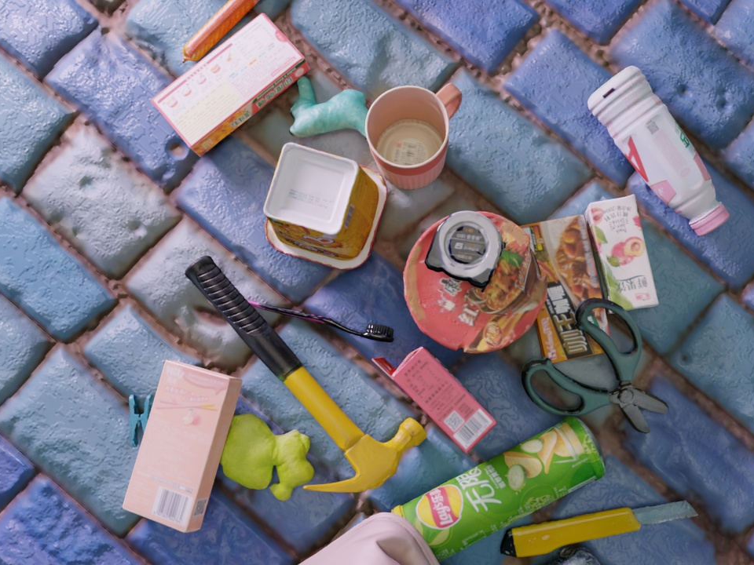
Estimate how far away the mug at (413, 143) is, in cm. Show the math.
Opposite edges: (412, 85), (412, 189)
Physical span parallel to the image plane ≈ 10.9 cm
Apparent span = 189 - 85 = 104 px
Focal length ≈ 720 px
Distance from the camera = focal length · physical span / apparent span = 720 · 10.9 / 104 = 75.5 cm
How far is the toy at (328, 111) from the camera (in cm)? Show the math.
Opposite edges: (290, 109), (367, 109)
Physical span parallel to the image plane ≈ 8.5 cm
Apparent span = 367 - 290 = 77 px
Distance from the camera = focal length · physical span / apparent span = 720 · 8.5 / 77 = 79.5 cm
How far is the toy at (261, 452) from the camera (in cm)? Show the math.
Opposite edges: (225, 441), (314, 474)
Physical span parallel to the image plane ≈ 9.8 cm
Apparent span = √((314 - 225)² + (474 - 441)²) = 95 px
Distance from the camera = focal length · physical span / apparent span = 720 · 9.8 / 95 = 74.3 cm
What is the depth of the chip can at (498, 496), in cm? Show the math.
Opposite edges: (418, 532), (595, 440)
Physical span parallel to the image plane ≈ 20.6 cm
Apparent span = √((595 - 418)² + (532 - 440)²) = 199 px
Distance from the camera = focal length · physical span / apparent span = 720 · 20.6 / 199 = 74.5 cm
